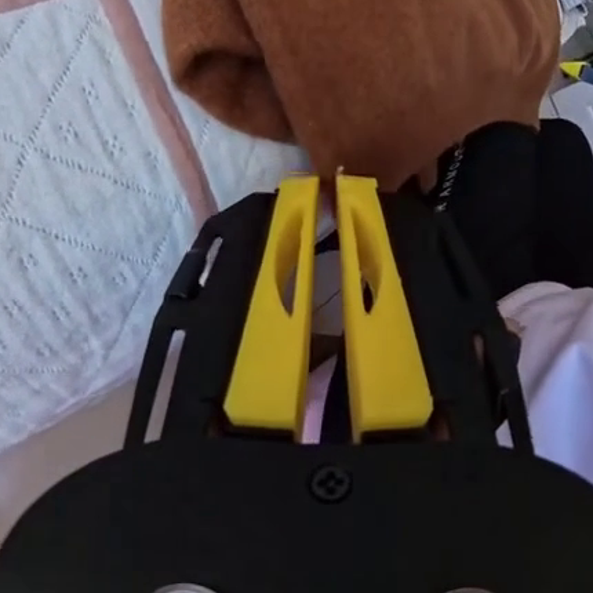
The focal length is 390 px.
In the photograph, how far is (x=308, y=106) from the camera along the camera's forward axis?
0.512 feet

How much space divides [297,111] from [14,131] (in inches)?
4.59

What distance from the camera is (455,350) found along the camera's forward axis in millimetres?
75

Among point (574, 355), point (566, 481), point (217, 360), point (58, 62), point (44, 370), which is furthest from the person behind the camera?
point (574, 355)

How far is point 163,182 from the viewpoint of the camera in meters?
0.15

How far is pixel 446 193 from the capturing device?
37.2cm

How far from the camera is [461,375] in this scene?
2.83 inches

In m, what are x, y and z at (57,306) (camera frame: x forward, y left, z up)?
(0.136, 0.092, -0.009)

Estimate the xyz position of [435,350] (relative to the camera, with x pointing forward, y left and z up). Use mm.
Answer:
(76, -27, -12)

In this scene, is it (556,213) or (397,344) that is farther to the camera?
(556,213)

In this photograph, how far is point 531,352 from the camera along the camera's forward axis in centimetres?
24.5

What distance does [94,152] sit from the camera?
0.418ft

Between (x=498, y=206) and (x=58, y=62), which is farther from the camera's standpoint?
(x=498, y=206)

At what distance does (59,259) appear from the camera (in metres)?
0.13

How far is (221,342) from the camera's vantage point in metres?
0.08

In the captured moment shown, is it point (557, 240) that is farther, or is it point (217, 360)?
point (557, 240)

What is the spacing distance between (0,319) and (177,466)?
110mm

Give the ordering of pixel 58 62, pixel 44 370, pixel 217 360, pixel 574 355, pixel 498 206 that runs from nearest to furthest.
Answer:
pixel 217 360, pixel 58 62, pixel 44 370, pixel 574 355, pixel 498 206

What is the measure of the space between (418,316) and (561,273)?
0.44 metres

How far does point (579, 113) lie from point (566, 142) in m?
1.84

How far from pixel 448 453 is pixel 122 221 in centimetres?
13.4

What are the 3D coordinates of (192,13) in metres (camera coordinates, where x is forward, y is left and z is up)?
(0.124, 0.045, 0.111)

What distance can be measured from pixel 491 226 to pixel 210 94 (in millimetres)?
318
